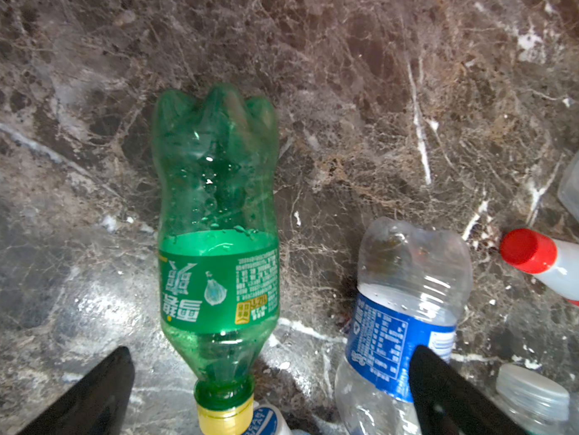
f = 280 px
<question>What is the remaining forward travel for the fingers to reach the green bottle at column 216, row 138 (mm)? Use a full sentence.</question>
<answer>The along-axis distance from the fingertips to the green bottle at column 216, row 138 works out to 59 mm.</answer>
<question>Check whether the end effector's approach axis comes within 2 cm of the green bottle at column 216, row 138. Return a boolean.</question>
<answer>False</answer>
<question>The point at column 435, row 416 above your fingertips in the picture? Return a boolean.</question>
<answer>False.</answer>
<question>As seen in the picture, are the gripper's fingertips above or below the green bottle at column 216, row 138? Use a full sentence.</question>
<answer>The gripper's fingertips appear below the green bottle at column 216, row 138 in the picture.</answer>
